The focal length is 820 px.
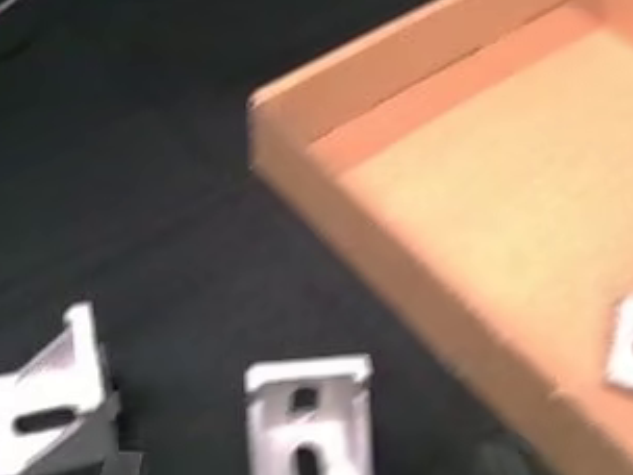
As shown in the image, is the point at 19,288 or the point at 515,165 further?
the point at 515,165

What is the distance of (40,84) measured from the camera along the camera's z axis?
364 millimetres

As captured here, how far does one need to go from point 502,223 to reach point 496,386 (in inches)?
3.15

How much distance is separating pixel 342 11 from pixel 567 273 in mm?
177

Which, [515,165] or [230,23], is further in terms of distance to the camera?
[230,23]

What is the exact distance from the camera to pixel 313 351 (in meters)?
0.293

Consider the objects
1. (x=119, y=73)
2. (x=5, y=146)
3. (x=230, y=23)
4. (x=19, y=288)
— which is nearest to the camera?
(x=19, y=288)

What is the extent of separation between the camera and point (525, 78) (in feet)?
1.263

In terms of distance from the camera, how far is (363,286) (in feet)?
1.019

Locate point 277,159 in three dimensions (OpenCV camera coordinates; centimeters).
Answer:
(-1.5, -3.1, 32.0)

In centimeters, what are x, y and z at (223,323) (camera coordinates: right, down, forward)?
(-3.4, 3.1, 29.7)

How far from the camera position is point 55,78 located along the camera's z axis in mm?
367

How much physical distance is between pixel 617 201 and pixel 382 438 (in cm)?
14.6

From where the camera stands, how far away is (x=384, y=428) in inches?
10.94

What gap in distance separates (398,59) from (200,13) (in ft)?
0.360

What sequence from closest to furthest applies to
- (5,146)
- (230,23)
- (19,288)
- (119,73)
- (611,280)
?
(19,288) < (611,280) < (5,146) < (119,73) < (230,23)

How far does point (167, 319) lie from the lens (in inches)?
11.65

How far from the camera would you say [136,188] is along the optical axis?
0.332 meters

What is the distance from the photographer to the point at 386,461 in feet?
0.889

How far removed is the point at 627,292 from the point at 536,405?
80 mm

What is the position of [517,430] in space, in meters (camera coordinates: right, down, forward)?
(0.065, 0.063, 0.278)

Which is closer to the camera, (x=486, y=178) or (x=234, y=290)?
(x=234, y=290)

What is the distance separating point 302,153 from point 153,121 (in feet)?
0.288
